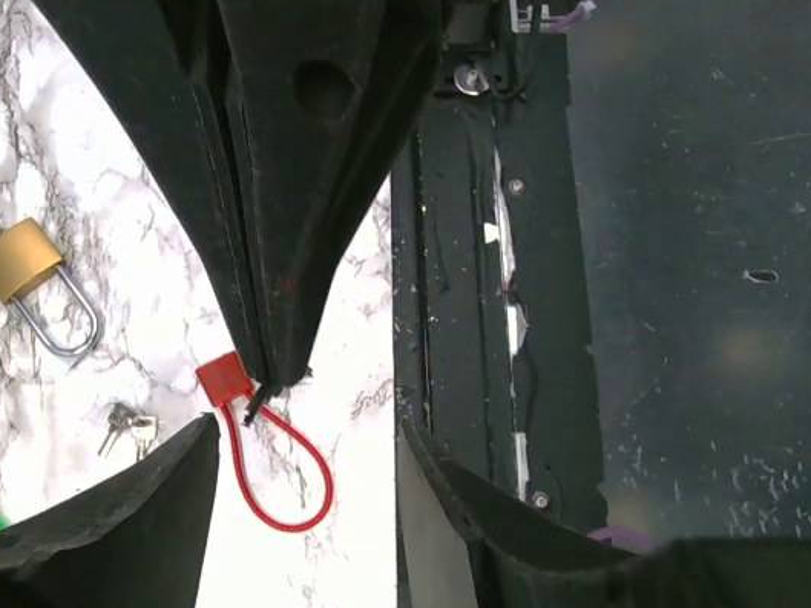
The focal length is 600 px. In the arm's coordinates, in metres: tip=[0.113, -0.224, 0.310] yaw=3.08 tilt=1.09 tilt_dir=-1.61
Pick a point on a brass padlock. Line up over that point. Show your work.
Brass padlock: pixel (20, 258)
Going straight down, the gripper lands at: (341, 474)
Gap right in the picture ≈ -0.242 m
Gap up in the picture ≈ 0.160 m
Picture right, in the arm's axes = (cos(yaw), sin(yaw)) = (cos(3.08), sin(3.08)) = (-0.998, 0.062)
Picture up, in the arm's axes = (-sin(yaw), cos(yaw)) = (-0.062, -0.998)
Move = gap right · picture right + gap up · picture up = -0.242 · (-0.998, 0.062) + 0.160 · (-0.062, -0.998) = (0.232, -0.175) m
Target = tip + move = (0.113, -0.224) + (0.232, -0.175) = (0.345, -0.399) m
Length of the move = √(0.232² + (-0.175)²) = 0.291 m
Lined up before moving (within 0.02 m)? 0.291 ≥ 0.02, so no
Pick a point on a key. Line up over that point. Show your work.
Key: pixel (120, 418)
Going straight down, the gripper lands at: (341, 474)
Gap right in the picture ≈ -0.165 m
Gap up in the picture ≈ 0.040 m
Picture right, in the arm's axes = (cos(yaw), sin(yaw)) = (cos(3.08), sin(3.08)) = (-0.998, 0.062)
Picture up, in the arm's axes = (-sin(yaw), cos(yaw)) = (-0.062, -0.998)
Move = gap right · picture right + gap up · picture up = -0.165 · (-0.998, 0.062) + 0.040 · (-0.062, -0.998) = (0.162, -0.050) m
Target = tip + move = (0.113, -0.224) + (0.162, -0.050) = (0.275, -0.274) m
Length of the move = √(0.162² + (-0.050)²) = 0.170 m
Lined up before moving (within 0.02 m)? 0.170 ≥ 0.02, so no
